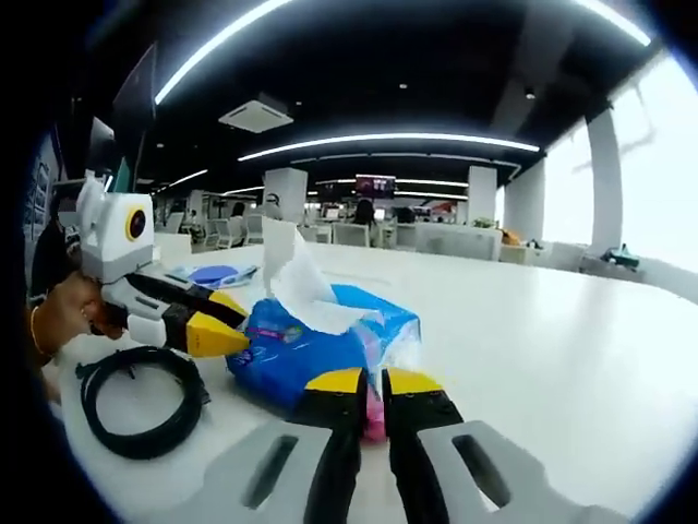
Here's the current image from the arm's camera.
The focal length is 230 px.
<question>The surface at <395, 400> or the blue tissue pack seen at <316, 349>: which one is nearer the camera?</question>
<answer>The surface at <395, 400> is the nearer one.</answer>
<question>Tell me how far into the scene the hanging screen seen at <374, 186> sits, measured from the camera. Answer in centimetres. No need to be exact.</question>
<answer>Roughly 327 centimetres from the viewpoint.</answer>
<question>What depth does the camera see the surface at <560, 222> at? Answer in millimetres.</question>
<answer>2179 millimetres.</answer>
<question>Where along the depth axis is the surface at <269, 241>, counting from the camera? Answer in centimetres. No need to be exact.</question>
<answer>The camera is 16 centimetres from the surface at <269, 241>.</answer>
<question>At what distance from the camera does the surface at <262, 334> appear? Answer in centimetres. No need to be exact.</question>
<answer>15 centimetres or so.</answer>
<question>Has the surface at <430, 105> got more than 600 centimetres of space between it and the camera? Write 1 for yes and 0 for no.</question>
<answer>0</answer>
